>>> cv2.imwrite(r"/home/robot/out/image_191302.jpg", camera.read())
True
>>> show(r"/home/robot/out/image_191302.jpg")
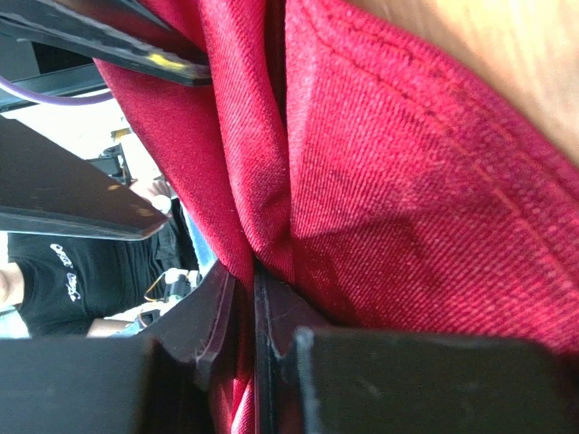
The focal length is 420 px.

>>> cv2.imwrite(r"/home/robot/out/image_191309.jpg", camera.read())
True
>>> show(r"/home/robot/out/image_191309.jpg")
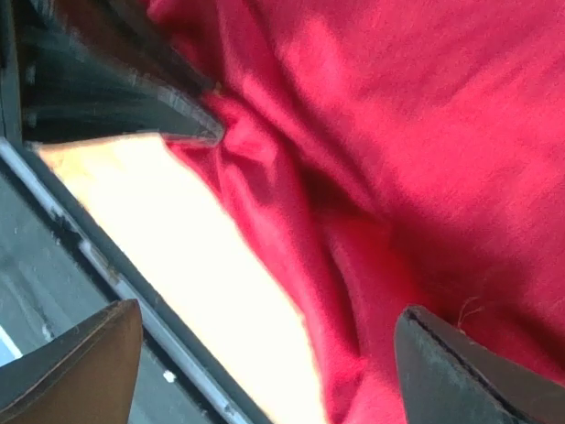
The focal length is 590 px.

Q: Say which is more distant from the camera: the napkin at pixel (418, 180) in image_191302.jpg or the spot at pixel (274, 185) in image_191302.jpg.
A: The spot at pixel (274, 185) in image_191302.jpg, I'd say.
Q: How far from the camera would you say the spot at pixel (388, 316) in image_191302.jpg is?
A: Close to 0.086 m.
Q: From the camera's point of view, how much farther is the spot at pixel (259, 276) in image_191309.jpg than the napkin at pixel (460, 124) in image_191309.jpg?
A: by 0.072 m
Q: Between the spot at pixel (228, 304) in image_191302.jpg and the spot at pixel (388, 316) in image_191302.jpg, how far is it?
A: I'd say 0.036 m.
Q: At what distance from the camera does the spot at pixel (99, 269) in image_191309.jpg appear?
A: I'd say 0.367 m.
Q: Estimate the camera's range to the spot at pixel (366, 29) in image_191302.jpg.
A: About 0.066 m.
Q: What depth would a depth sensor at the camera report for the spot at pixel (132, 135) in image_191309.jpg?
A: The spot at pixel (132, 135) in image_191309.jpg sits about 0.240 m away.
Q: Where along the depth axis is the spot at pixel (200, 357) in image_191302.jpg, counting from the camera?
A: The spot at pixel (200, 357) in image_191302.jpg sits about 0.067 m away.
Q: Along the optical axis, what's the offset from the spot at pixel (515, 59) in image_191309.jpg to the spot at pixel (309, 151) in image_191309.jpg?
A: The spot at pixel (309, 151) in image_191309.jpg is 0.045 m farther back.
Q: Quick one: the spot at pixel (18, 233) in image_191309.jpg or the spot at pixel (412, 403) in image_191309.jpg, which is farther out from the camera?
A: The spot at pixel (18, 233) in image_191309.jpg is deeper.
